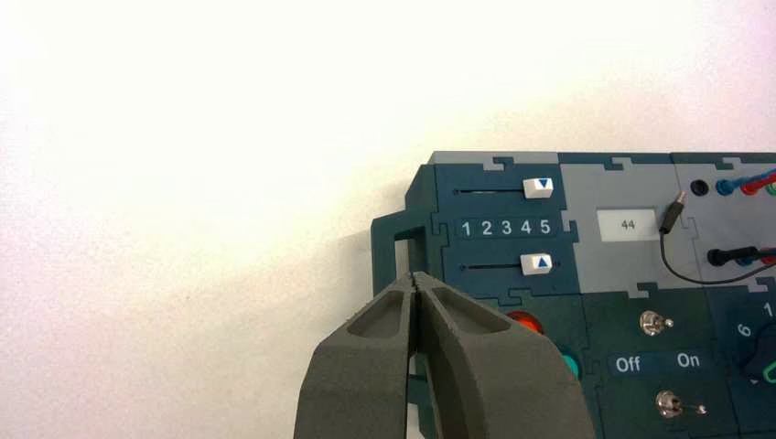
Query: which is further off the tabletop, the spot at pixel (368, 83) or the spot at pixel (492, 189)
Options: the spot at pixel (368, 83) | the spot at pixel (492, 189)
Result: the spot at pixel (492, 189)
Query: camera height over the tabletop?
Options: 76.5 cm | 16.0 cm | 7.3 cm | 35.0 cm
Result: 35.0 cm
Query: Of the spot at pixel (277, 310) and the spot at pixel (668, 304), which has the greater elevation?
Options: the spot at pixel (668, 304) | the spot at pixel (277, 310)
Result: the spot at pixel (668, 304)
